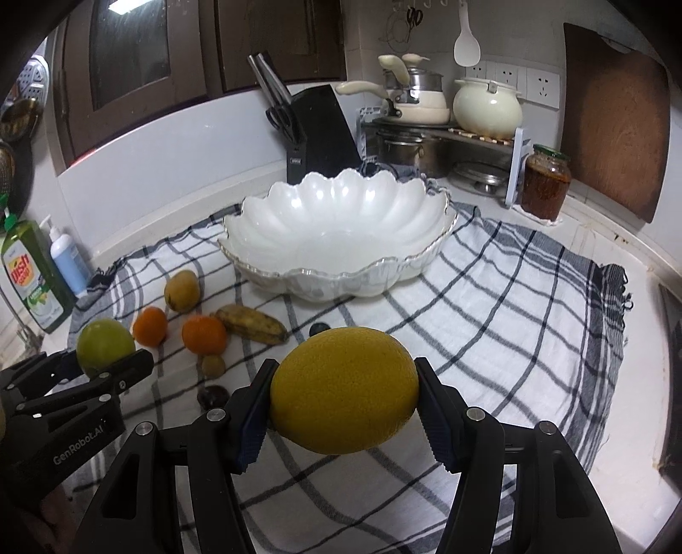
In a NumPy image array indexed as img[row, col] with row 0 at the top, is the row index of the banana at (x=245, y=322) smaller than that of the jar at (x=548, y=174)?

no

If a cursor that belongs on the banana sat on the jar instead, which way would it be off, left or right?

right

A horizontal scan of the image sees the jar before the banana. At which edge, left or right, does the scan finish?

left

